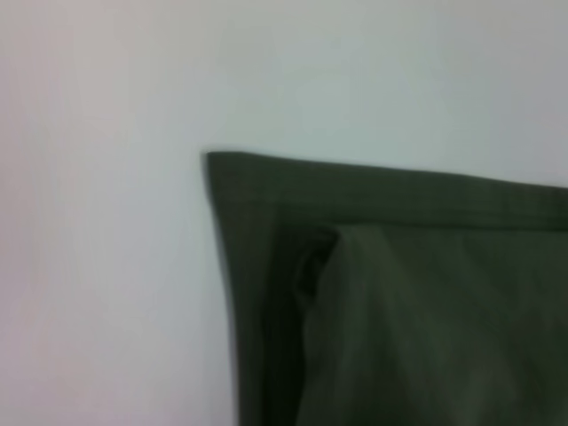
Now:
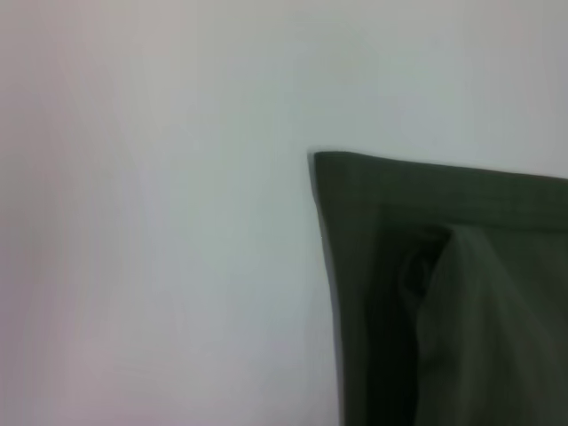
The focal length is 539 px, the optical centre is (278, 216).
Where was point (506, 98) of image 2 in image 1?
[410, 95]
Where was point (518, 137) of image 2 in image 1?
[422, 133]
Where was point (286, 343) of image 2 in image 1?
[180, 347]
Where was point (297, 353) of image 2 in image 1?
[193, 357]
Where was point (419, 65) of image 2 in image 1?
[323, 62]
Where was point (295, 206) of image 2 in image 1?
[191, 206]
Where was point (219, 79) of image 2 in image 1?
[108, 75]
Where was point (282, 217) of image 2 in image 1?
[178, 219]
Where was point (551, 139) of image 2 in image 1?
[454, 135]
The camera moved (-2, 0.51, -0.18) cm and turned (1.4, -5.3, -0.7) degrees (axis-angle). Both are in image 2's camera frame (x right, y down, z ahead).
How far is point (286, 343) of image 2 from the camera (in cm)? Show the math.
Match in image 1: (180, 347)
Lens distortion: small
Corrected for the turn = (180, 347) rotated by (-1.4, 5.3, 0.7) degrees = (229, 358)
Disparity in x = 229 - 286 = -57 px
Pixels from centre = 229 - 278 = -49 px
Depth = (focal length * move right - pixels from centre * move ahead) / disparity = (539 * (-2) - (-49) * (-0.18)) / (-57) = (-1078 - 8.82) / (-57) = -1086.82 / (-57) = 19.1 cm
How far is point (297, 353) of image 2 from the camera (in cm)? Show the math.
Match in image 1: (193, 357)
Lens distortion: small
Corrected for the turn = (193, 357) rotated by (-1.4, 5.3, 0.7) degrees = (241, 369)
Disparity in x = 241 - 297 = -56 px
Pixels from centre = 241 - 278 = -37 px
Depth = (focal length * move right - pixels from centre * move ahead) / disparity = (539 * (-2) - (-37) * (-0.18)) / (-56) = (-1078 - 6.66) / (-56) = -1084.66 / (-56) = 19.4 cm
